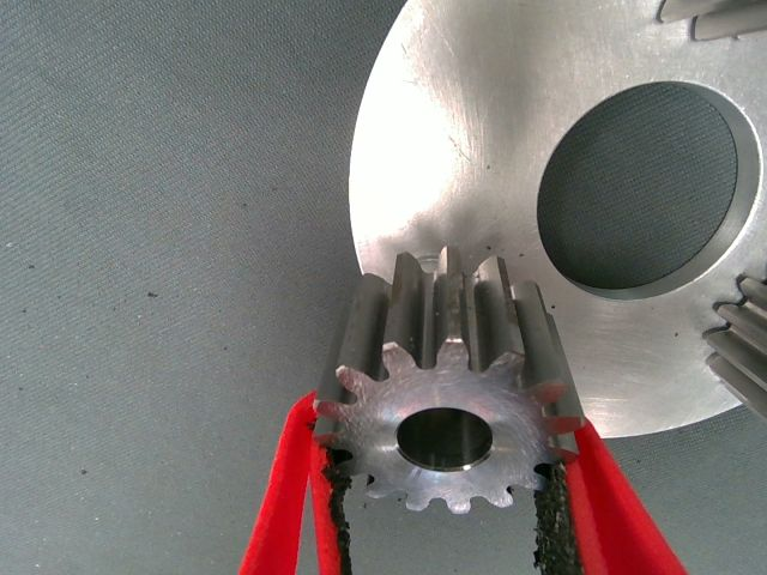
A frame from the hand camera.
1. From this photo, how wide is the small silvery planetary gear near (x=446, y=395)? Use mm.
39 mm
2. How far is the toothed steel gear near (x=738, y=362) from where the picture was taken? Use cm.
11.1 cm
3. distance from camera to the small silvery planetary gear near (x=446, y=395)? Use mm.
71 mm
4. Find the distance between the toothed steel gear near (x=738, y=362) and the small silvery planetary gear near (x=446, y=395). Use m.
0.086 m
